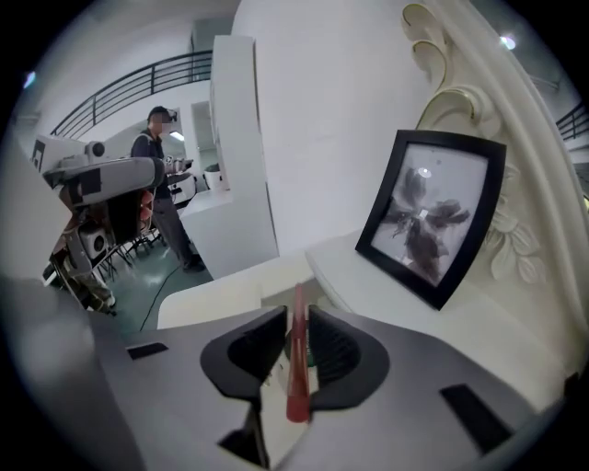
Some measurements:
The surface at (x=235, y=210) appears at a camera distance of 94.7 centimetres.
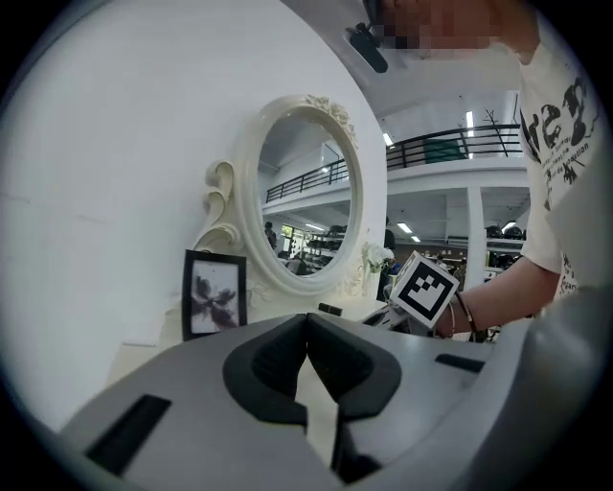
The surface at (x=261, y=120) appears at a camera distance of 27.6 centimetres.
